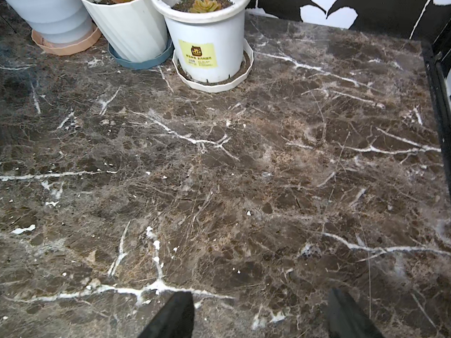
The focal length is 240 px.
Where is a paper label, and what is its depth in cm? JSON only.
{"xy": [199, 53], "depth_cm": 42.8}
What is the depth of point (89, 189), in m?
0.38
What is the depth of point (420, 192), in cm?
40.4
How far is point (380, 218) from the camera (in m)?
0.38
